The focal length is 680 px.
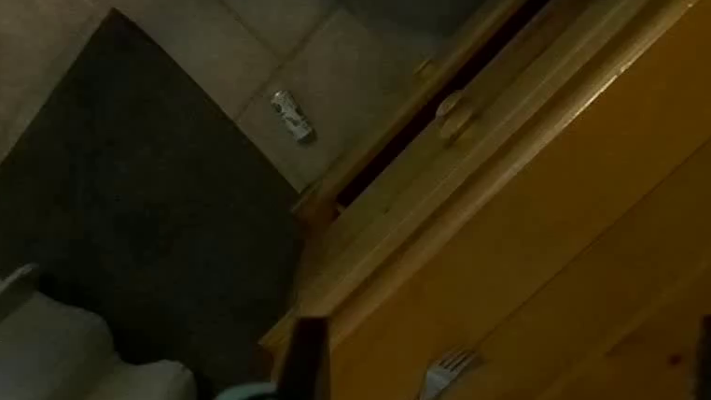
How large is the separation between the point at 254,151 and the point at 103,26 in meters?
0.359

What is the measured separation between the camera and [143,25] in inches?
53.13

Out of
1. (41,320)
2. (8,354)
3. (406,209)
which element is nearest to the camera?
(406,209)

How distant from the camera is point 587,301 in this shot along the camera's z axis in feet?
1.689

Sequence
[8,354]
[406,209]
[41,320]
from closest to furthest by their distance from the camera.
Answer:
[406,209], [8,354], [41,320]

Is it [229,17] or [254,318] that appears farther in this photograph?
[254,318]

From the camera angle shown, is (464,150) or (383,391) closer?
(383,391)

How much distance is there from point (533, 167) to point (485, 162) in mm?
87

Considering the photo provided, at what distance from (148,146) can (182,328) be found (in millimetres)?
401

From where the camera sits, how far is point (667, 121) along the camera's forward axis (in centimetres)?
47.3

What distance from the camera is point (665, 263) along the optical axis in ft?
1.656

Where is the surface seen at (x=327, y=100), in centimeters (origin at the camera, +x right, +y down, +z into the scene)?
(-5.5, -19.4, 136.9)

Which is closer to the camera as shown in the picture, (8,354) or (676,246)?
(676,246)

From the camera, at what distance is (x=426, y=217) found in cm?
57.8

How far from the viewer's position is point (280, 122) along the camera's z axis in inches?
54.47

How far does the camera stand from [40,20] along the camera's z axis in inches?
53.29

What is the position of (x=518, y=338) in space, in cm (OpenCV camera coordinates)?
(12.8, 10.9, 52.4)

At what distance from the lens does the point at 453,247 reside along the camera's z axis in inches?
19.84

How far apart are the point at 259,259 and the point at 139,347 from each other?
0.345 m

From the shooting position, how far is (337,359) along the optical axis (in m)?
0.532

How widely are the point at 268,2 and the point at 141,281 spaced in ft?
2.088

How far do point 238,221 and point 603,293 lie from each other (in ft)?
3.336

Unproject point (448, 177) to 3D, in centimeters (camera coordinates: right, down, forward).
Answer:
(8.1, -2.0, 59.9)
